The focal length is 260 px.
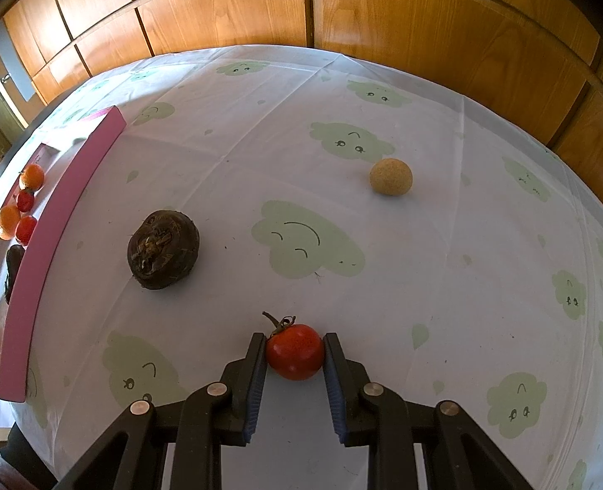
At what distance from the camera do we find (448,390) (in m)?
0.104

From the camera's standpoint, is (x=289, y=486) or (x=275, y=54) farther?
(x=275, y=54)

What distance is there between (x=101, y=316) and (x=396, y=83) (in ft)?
1.137

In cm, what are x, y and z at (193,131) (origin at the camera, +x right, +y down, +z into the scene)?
(-9.3, -10.2, 19.6)

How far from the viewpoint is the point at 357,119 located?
199mm

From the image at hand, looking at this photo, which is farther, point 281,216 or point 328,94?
point 328,94

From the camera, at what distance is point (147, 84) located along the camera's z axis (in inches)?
10.60

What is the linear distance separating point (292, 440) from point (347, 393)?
0.170 feet

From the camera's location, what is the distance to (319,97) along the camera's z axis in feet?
0.707

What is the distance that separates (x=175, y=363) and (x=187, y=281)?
0.151ft

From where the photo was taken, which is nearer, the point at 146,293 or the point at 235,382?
the point at 235,382

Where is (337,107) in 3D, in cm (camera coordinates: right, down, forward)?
(3.3, -12.4, 20.7)

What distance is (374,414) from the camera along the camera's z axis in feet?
0.214

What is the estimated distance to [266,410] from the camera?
0.102 metres

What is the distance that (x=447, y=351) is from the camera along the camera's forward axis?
0.114 meters

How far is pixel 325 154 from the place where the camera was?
0.584 feet

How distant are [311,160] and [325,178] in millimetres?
20

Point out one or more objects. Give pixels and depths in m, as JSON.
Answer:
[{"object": "tomato", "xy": [295, 352], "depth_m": 0.099}]
